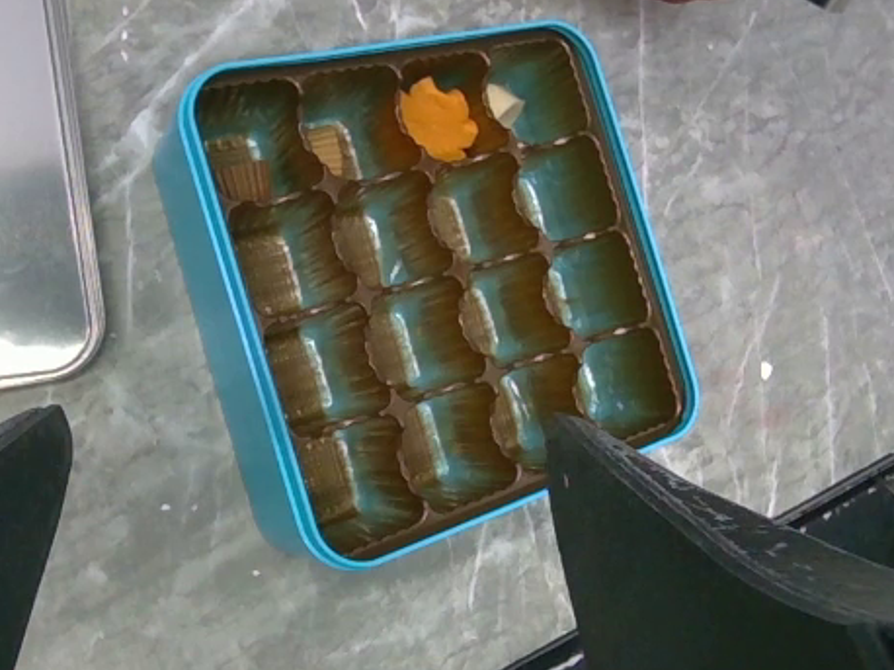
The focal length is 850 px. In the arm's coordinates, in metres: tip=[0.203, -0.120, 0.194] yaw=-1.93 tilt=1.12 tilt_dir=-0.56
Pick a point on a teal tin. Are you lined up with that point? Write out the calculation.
Teal tin: pixel (422, 249)
Spot straight below the gripper: (129, 466)
Error right in the image ≈ 0.111 m
Error up in the image ≈ 0.092 m
Image right, in the arm's axes = (cos(yaw), sin(yaw)) = (cos(-1.93), sin(-1.93)) = (-0.352, -0.936)
Image up, in the arm's axes = (-sin(yaw), cos(yaw)) = (0.936, -0.352)
Move = error right · image right + error up · image up = 0.111 · (-0.352, -0.936) + 0.092 · (0.936, -0.352) = (0.047, -0.136) m
Target = tip + move = (0.203, -0.120) + (0.047, -0.136) = (0.250, -0.256) m
Length of the move = √(0.047² + (-0.136)²) = 0.144 m
Lined up (within 0.02 m)? 0.144 ≥ 0.02, so no
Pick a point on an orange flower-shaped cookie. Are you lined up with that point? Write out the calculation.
Orange flower-shaped cookie: pixel (440, 124)
Spot straight below the gripper: (129, 466)
Error right in the image ≈ 0.112 m
Error up in the image ≈ 0.142 m
Image right, in the arm's axes = (cos(yaw), sin(yaw)) = (cos(-1.93), sin(-1.93)) = (-0.352, -0.936)
Image up, in the arm's axes = (-sin(yaw), cos(yaw)) = (0.936, -0.352)
Move = error right · image right + error up · image up = 0.112 · (-0.352, -0.936) + 0.142 · (0.936, -0.352) = (0.093, -0.155) m
Target = tip + move = (0.203, -0.120) + (0.093, -0.155) = (0.296, -0.275) m
Length of the move = √(0.093² + (-0.155)²) = 0.181 m
Lined up (within 0.02 m)? 0.181 ≥ 0.02, so no
